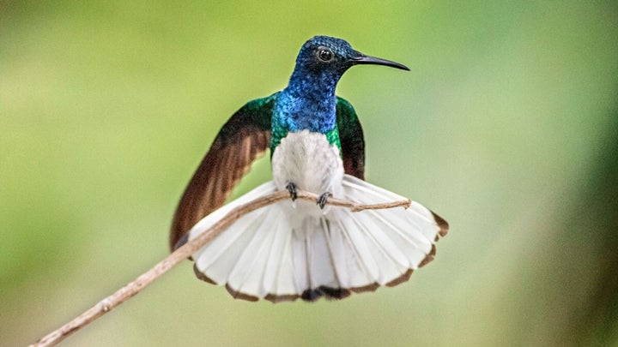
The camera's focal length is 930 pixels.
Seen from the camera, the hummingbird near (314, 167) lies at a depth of eleven inches.
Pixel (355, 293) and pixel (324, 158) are two inches apart.
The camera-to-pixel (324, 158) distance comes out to eleven inches.
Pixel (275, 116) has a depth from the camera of eleven inches.
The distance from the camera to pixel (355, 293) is twelve inches.
